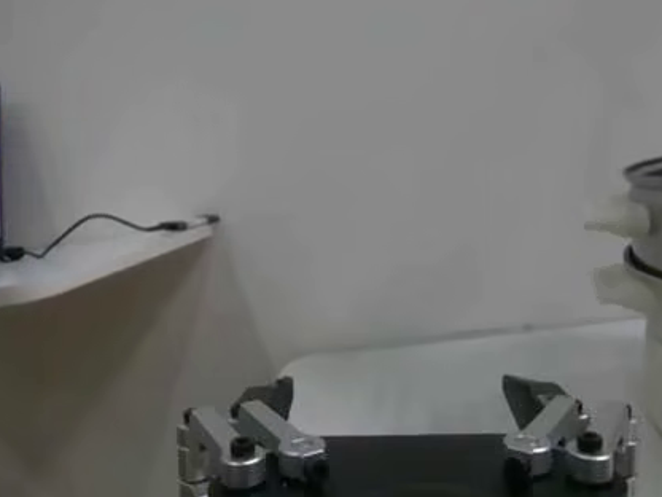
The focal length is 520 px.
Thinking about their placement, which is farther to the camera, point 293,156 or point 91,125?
point 91,125

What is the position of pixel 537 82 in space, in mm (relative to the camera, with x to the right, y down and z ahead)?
(258, -208, 639)

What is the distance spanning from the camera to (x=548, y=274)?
0.676 meters

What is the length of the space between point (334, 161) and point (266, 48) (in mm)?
174

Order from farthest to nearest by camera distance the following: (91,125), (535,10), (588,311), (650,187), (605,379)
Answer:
(91,125), (588,311), (535,10), (605,379), (650,187)

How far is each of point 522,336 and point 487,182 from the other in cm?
20.9

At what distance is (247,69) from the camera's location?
725mm

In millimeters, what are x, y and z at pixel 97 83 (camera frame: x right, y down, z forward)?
(-333, -235, 781)

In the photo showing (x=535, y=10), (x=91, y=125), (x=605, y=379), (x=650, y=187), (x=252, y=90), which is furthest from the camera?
(x=91, y=125)

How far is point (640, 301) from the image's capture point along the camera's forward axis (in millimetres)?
381

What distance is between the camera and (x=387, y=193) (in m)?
0.708

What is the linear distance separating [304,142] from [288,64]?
0.340 ft

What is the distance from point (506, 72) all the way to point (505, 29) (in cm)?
5.1

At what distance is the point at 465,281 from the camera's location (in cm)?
70.2

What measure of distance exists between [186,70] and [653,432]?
2.296ft

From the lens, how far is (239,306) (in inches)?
31.09

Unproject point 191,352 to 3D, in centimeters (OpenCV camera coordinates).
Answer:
(-21.4, 16.2, 82.3)

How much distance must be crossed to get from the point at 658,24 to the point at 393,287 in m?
0.459

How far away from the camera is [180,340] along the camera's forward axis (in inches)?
32.44

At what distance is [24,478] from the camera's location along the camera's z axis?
950 millimetres

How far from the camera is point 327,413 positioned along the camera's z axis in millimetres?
566

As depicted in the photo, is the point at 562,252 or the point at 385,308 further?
the point at 385,308

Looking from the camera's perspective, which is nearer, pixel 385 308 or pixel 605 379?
pixel 605 379
